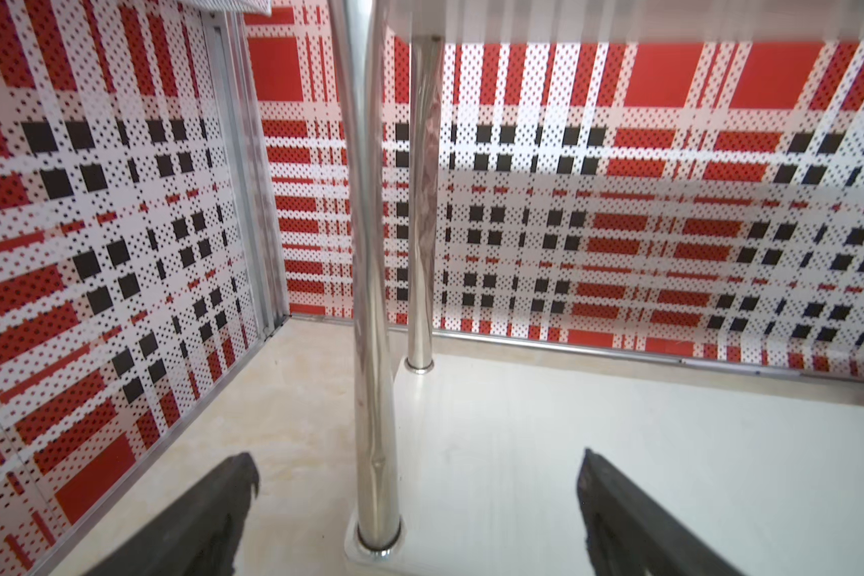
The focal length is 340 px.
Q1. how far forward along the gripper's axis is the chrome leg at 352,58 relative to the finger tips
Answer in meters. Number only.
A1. 0.067

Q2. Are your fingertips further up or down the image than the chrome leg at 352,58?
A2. down

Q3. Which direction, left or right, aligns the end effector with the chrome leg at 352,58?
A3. left

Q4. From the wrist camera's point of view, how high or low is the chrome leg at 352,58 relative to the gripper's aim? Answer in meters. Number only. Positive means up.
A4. +0.098

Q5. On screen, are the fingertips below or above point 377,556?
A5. above

